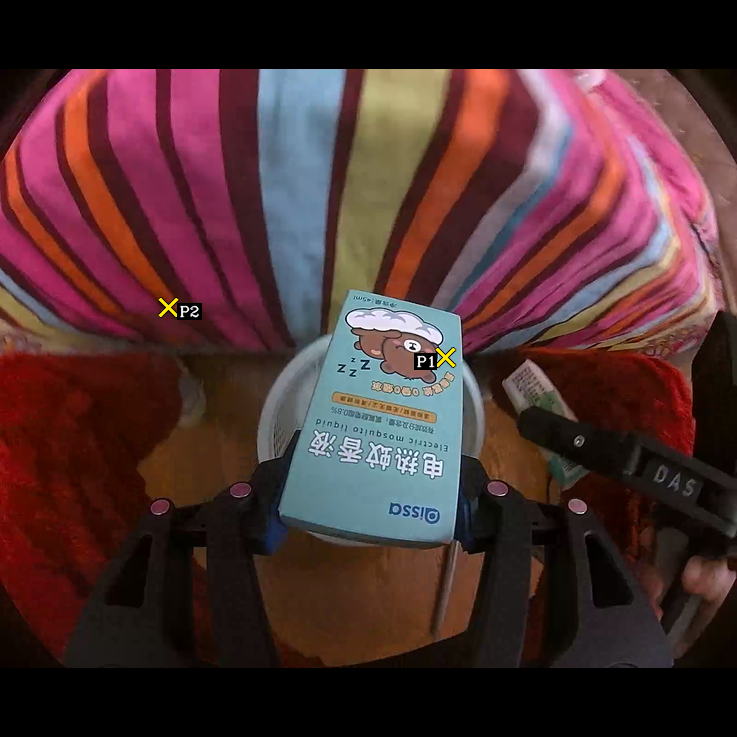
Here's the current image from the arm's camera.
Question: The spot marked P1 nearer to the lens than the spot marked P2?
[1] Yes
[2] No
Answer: [1]

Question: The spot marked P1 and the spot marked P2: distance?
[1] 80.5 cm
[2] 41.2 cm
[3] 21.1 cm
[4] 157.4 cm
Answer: [3]

